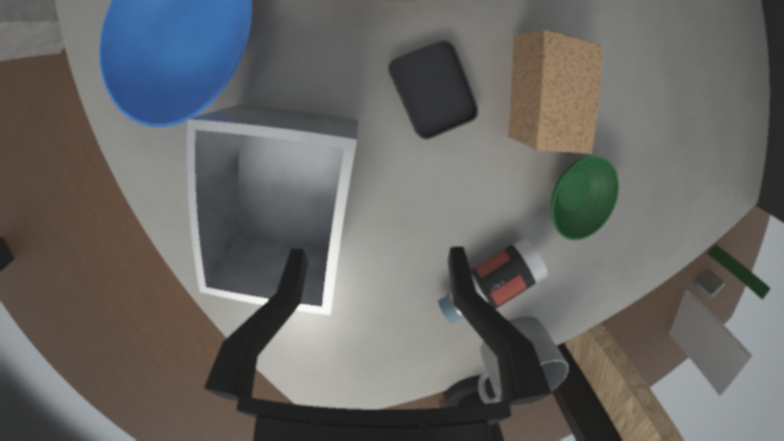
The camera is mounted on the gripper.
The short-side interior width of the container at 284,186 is 91 millimetres.
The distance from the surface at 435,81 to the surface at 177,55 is 225 millimetres.
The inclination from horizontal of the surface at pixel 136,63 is 38°.
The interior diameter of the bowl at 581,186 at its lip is 87 millimetres.
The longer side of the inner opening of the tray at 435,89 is 68 millimetres.
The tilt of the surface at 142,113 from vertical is 32°.
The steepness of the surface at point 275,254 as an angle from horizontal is 90°.
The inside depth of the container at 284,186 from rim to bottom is 81 millimetres.
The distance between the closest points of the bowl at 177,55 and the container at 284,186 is 9 millimetres.
